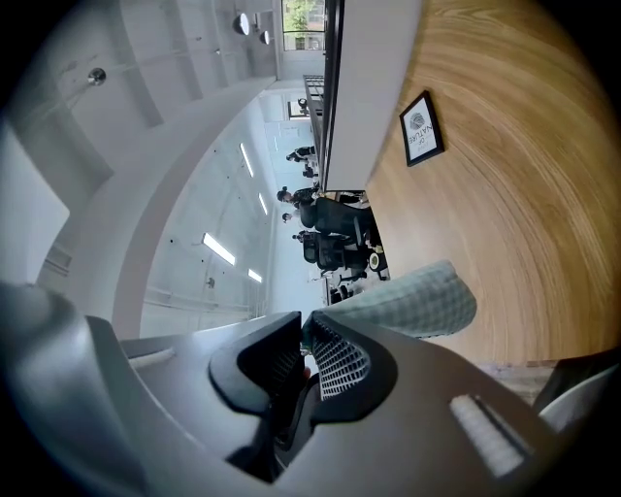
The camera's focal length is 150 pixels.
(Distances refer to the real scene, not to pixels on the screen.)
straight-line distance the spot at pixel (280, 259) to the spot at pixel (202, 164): 4.00 m.
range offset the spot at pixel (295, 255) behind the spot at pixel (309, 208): 3.98 m.
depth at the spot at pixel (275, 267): 5.38 m.
